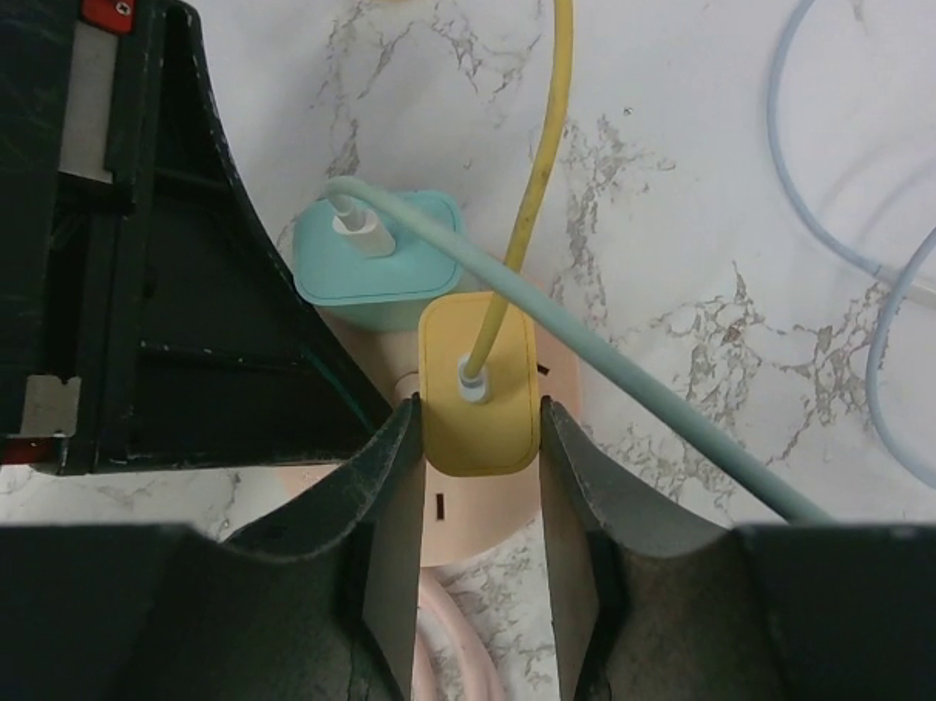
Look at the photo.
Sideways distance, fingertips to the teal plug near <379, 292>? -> left 2.5cm
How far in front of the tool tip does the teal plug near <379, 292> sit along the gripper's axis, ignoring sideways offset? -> approximately 2.1cm
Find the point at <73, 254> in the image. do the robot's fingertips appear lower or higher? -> lower
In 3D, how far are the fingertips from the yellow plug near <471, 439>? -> approximately 1.4cm
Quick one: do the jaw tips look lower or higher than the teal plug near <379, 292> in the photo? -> lower
